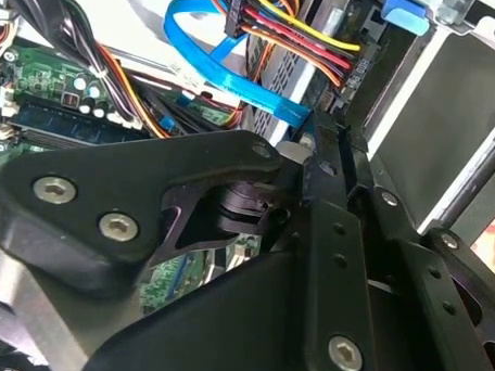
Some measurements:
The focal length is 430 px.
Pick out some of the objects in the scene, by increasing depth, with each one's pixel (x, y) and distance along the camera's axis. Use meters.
1. blue plastic latch: [166, 123], 0.278 m
2. green circuit board: [37, 72], 0.283 m

